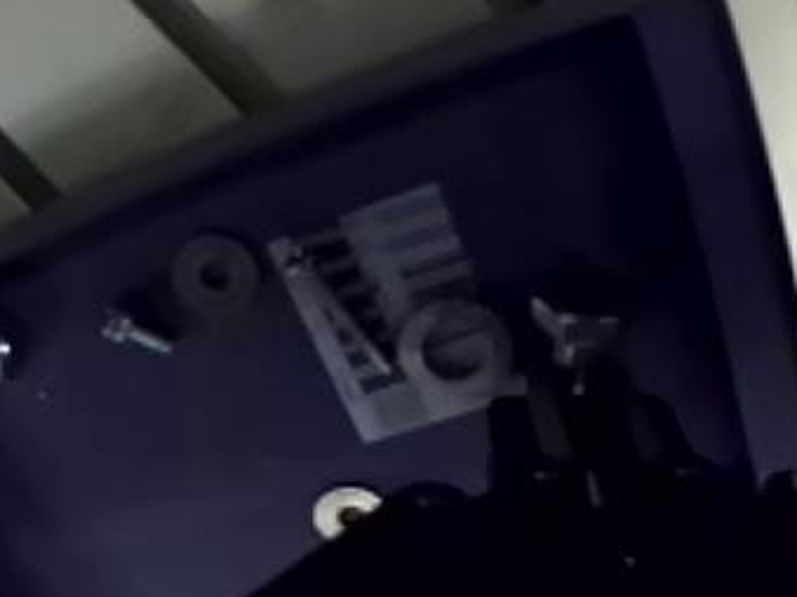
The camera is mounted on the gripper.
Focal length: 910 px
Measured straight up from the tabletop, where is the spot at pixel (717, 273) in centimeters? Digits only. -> 2.8
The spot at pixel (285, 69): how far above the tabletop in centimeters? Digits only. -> 0.0
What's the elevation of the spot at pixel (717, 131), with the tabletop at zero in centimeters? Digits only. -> 2.9
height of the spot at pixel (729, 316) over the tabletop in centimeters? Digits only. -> 2.7
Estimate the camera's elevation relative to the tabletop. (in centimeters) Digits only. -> 17.0
